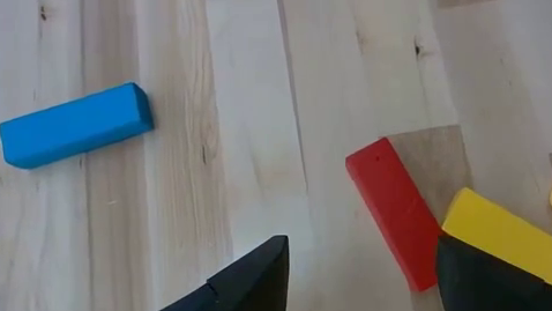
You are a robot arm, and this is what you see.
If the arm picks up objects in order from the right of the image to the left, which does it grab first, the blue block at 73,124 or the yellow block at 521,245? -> The yellow block.
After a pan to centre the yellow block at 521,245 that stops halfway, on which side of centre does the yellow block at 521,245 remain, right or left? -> Right.
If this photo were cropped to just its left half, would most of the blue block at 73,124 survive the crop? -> Yes.
